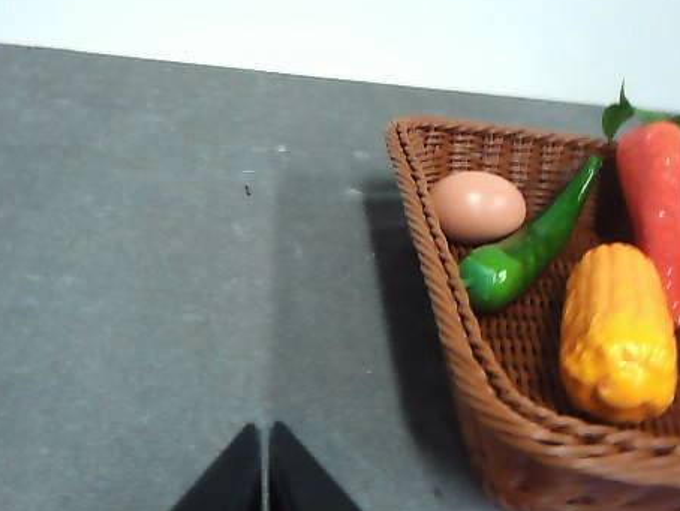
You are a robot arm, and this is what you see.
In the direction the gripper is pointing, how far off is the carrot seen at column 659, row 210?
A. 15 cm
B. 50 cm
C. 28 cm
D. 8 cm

C. 28 cm

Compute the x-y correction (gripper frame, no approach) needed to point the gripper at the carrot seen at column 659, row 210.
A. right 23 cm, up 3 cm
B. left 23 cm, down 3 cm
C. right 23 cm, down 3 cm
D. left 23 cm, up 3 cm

C. right 23 cm, down 3 cm

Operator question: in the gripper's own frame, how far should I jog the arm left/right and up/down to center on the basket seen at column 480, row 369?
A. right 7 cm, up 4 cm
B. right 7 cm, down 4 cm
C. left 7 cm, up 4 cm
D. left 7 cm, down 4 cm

B. right 7 cm, down 4 cm

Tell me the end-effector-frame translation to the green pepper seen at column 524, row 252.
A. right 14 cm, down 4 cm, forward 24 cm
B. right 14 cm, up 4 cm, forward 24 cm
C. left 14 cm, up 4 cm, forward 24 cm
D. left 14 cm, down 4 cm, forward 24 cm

A. right 14 cm, down 4 cm, forward 24 cm

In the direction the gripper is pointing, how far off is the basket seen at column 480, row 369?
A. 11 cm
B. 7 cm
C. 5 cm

A. 11 cm

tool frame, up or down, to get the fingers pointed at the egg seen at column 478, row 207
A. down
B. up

A. down

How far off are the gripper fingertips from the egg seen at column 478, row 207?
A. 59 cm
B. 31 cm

B. 31 cm

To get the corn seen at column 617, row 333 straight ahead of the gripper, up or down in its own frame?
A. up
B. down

B. down

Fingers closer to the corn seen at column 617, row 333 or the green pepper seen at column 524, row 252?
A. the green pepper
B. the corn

B. the corn

